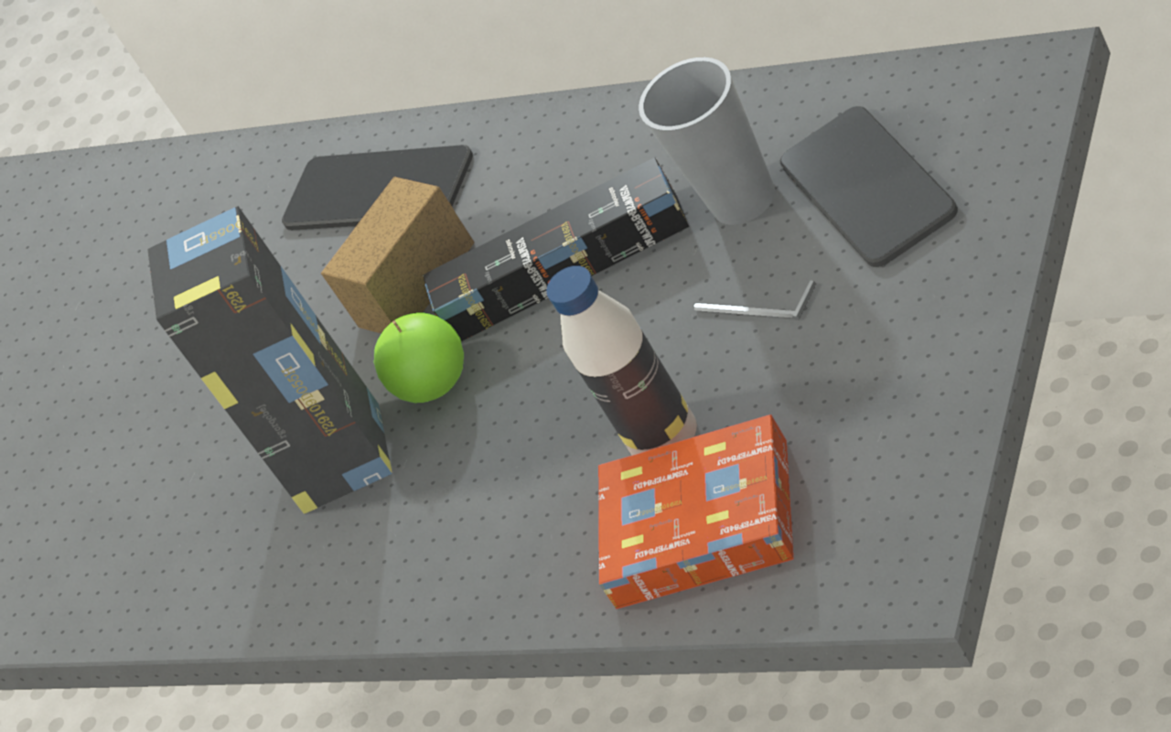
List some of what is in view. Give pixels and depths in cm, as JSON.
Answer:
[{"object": "phone", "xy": [868, 186], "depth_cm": 222.7}, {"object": "bottle", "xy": [618, 364], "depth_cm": 208.5}]

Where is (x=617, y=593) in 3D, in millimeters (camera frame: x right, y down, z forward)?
(20, 142, 2069)

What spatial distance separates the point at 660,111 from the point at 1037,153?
256 millimetres

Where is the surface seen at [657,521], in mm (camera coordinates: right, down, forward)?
(45, 97, 2076)

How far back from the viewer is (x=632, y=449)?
7.050 ft

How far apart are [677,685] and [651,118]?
79.0 cm

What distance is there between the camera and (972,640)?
6.478ft

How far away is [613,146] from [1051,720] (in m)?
0.652

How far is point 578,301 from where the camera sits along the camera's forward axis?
2.056m

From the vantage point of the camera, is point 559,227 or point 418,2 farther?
point 418,2

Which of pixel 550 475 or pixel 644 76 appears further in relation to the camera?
pixel 644 76

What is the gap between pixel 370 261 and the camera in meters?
2.308

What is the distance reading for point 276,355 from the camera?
215.9 centimetres

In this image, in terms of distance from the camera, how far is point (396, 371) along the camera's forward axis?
2.245 m

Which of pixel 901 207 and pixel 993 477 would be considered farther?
pixel 901 207

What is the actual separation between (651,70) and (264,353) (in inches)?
30.83

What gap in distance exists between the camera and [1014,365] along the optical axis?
207.6 cm

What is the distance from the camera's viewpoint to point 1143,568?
2752mm
